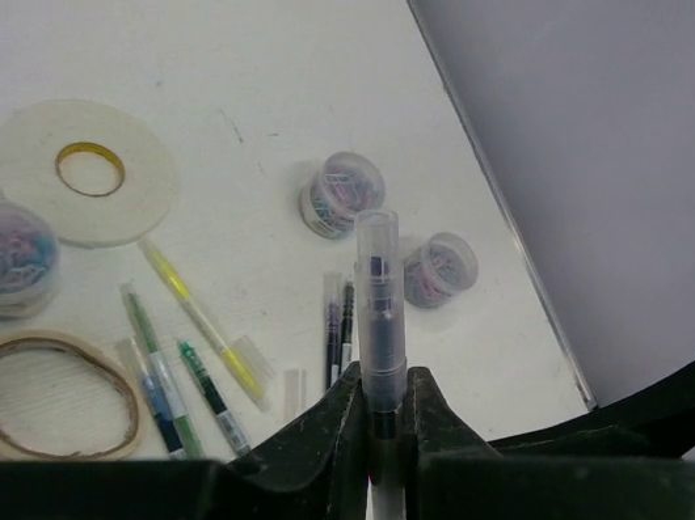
What forward distance along the gripper's pointing direction separates the fingertips from the green-inked refill pen at <135, 308>? I need it in mm. Answer in a sentence.
Answer: The green-inked refill pen at <135, 308> is 151mm ahead.
Is the gripper going to be short of the blue pen at <133, 356> even after moving 300mm in the direction it points?
Answer: no
Test item: indicate whether the green-inked refill pen at <135, 308> is located left or right of the gripper. Tell me briefly.
Answer: Confirmed: left.
How much lateral travel brings the tool tip in line with the blue pen at <133, 356>? I need it in mm. Tell me briefly.
Answer: Probably 186mm left.
